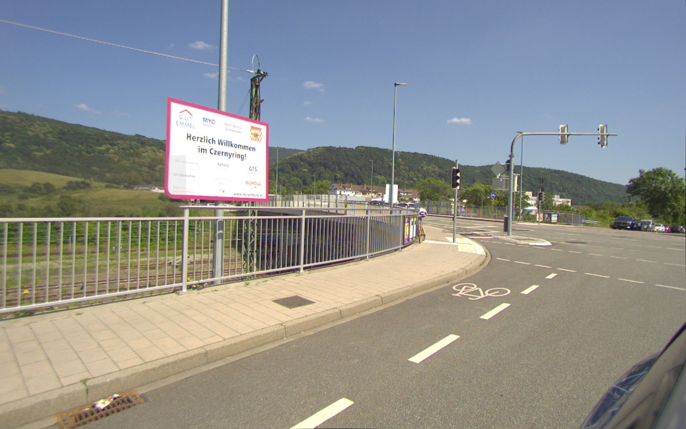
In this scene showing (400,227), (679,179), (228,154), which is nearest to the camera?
(228,154)

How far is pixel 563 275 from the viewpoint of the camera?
8.07 metres

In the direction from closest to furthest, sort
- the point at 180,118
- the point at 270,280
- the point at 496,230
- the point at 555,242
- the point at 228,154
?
the point at 180,118 → the point at 228,154 → the point at 555,242 → the point at 496,230 → the point at 270,280

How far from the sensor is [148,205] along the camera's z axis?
5082 millimetres

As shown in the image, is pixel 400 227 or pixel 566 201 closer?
pixel 400 227

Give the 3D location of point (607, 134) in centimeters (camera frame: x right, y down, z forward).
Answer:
(1571, -425, 2070)

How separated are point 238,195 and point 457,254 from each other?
7.06 meters

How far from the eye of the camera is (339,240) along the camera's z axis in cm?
841

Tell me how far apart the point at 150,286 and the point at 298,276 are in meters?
16.1

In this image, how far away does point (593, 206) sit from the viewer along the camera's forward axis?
46.2 meters

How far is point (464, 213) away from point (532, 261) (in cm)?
3571

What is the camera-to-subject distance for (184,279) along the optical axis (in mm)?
39554

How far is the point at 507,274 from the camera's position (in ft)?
26.8

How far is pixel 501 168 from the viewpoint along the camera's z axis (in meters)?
18.1

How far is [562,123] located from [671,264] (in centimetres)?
1216

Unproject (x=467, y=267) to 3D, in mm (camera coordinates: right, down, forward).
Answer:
(3135, 1325, 8621)

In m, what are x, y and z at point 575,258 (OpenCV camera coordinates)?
(7.14, 1.40, 10.71)

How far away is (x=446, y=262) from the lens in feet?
29.9

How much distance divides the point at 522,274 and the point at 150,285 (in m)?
37.4

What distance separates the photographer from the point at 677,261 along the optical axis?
1045 cm

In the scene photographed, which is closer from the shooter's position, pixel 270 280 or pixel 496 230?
pixel 496 230

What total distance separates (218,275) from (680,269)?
136 ft

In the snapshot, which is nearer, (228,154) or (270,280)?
(228,154)
